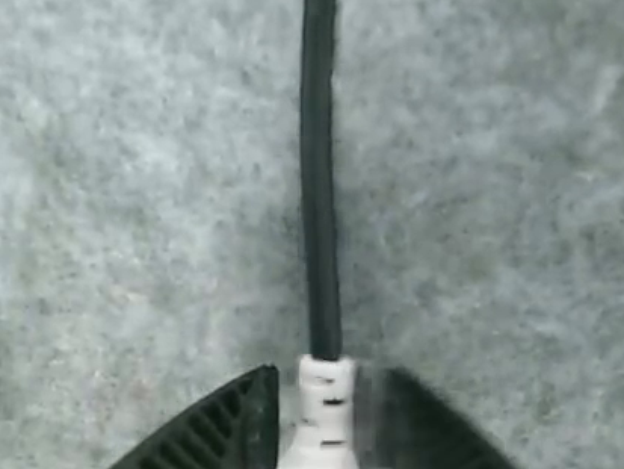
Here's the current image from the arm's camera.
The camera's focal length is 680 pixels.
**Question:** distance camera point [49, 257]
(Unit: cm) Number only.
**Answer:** 12.7

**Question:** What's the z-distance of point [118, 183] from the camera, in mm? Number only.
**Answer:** 124

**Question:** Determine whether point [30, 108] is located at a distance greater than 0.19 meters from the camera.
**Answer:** no

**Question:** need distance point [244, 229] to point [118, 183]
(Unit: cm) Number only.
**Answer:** 2.4

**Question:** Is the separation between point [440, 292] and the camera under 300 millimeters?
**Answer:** yes

